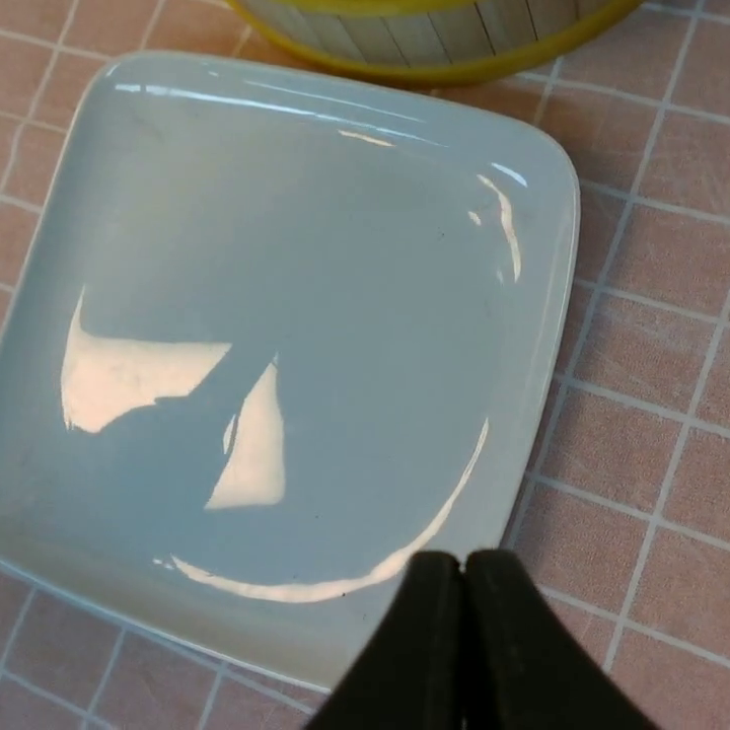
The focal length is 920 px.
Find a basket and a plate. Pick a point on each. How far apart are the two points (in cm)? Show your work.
Basket: pixel (391, 42), depth: about 36.3 cm
Plate: pixel (251, 429), depth: about 38.6 cm
Gap in the image plane: about 16.5 cm
Depth gap = 38.6 - 36.3 = 2.3 cm
Distance = sqrt(gap in the image plane^2 + depth gap^2) = sqrt(16.5^2 + 2.3^2) = 16.7 cm
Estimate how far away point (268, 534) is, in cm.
37.7
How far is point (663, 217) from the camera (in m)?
0.36
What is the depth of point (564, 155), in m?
0.34
